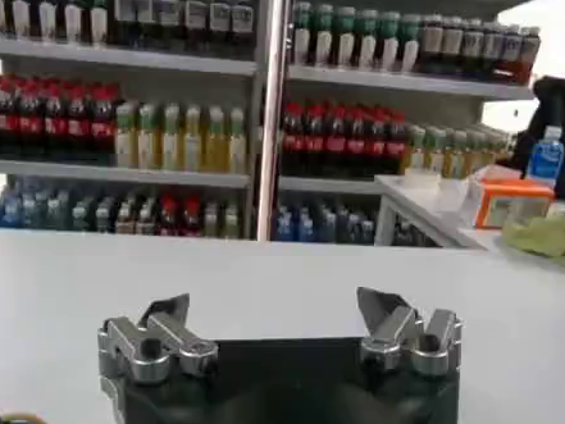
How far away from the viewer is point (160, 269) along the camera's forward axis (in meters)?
0.547

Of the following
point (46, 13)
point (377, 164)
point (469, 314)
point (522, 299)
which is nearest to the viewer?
point (469, 314)

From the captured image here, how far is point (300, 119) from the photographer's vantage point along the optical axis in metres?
1.406

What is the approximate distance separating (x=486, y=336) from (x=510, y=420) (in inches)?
5.24

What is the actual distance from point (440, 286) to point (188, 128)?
986 mm

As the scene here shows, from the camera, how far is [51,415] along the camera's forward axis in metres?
0.303

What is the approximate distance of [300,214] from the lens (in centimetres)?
156.4

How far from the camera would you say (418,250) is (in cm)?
71.5

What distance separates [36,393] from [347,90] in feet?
5.068

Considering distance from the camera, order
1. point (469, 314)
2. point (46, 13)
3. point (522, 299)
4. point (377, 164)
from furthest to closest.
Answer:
point (377, 164) > point (46, 13) > point (522, 299) > point (469, 314)

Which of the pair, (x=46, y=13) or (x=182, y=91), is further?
(x=182, y=91)

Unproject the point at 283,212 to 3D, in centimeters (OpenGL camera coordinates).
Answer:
(0.3, 0.0, -158.3)

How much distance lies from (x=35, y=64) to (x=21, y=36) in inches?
12.39

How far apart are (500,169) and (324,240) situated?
680mm

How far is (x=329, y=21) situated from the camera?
1.343m

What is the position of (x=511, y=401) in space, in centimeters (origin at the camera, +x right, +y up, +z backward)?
(20.2, -16.7, -37.9)

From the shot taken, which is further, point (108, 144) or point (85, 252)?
point (108, 144)

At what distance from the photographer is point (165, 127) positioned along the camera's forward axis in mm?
1345

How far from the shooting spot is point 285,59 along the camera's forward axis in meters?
1.201

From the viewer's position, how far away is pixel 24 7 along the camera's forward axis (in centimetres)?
119.7

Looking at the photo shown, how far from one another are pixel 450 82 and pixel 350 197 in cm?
53.5

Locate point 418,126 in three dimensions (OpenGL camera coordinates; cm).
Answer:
(48.5, 30.7, -153.6)
